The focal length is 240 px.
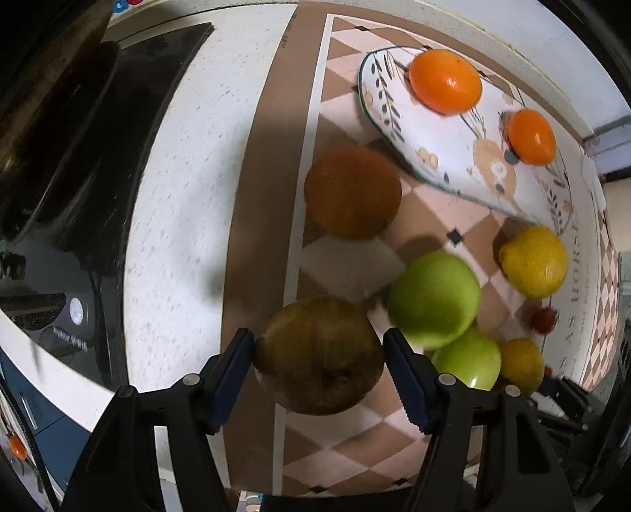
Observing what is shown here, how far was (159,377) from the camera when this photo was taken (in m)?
0.146

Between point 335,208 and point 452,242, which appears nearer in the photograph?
point 335,208

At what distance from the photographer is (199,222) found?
0.499 ft

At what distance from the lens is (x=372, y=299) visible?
0.160 meters

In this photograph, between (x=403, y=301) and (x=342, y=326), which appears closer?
(x=342, y=326)

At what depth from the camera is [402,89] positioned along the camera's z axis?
15.7 cm

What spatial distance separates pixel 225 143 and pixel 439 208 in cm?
16.9

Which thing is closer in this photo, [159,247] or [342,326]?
[342,326]

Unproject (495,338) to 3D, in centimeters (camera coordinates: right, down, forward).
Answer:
(16.2, 6.4, 16.9)

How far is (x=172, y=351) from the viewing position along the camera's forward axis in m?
0.148

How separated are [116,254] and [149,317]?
2.27 inches

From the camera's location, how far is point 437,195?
16.6 cm

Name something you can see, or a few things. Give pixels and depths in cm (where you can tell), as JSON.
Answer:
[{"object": "plate", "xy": [465, 158], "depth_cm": 16.2}, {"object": "black cooktop", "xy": [59, 197]}, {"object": "brown pear-like fruit", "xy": [320, 357], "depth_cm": 9.4}, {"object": "white speckled counter", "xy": [189, 177], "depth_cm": 15.2}]

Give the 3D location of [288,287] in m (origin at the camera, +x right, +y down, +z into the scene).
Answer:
(-0.019, 0.013, 0.156)

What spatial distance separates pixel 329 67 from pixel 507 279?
0.823 ft

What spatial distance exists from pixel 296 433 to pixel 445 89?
284 millimetres

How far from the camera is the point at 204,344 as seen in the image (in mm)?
150

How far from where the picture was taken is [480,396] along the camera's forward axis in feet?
0.204
